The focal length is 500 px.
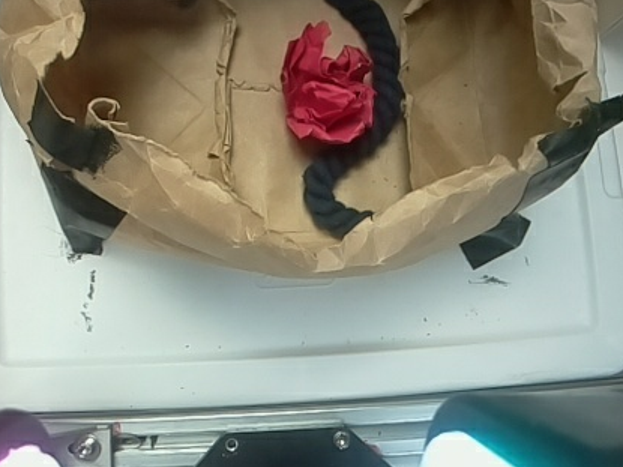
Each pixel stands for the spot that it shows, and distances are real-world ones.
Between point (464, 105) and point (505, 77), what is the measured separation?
0.088ft

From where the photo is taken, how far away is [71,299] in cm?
27.0

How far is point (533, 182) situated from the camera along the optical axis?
19.1 cm

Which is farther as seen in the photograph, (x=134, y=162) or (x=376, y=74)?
(x=376, y=74)

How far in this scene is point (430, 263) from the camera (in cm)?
30.4

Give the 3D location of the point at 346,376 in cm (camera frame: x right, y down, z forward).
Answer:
(2.1, 8.1, 28.6)

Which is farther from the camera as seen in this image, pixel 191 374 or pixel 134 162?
pixel 191 374

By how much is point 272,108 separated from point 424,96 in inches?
3.51

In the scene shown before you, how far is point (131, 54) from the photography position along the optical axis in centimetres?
29.4

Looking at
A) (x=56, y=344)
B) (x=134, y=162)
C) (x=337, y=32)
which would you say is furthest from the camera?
(x=337, y=32)

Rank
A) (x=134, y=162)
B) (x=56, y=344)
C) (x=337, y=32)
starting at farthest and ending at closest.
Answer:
(x=337, y=32) > (x=56, y=344) > (x=134, y=162)

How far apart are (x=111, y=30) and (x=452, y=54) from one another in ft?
0.683

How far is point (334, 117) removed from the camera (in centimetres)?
27.7

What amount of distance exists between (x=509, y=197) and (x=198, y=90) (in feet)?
0.615

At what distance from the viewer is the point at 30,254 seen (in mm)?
270

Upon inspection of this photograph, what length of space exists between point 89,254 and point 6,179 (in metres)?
0.070

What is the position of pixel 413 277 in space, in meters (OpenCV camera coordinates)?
(0.060, 0.025, 0.301)

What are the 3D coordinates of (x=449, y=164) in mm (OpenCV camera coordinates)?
(79, -40, 302)

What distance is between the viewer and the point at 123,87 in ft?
0.953

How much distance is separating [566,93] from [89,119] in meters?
0.188

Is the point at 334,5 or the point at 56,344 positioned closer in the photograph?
the point at 56,344

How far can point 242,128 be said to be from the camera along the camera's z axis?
298 mm

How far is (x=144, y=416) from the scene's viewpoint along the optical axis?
10.49 inches
